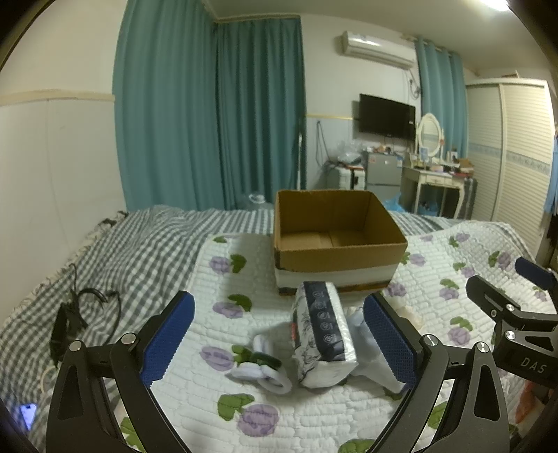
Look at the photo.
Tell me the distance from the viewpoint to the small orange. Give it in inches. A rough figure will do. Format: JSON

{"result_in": null}

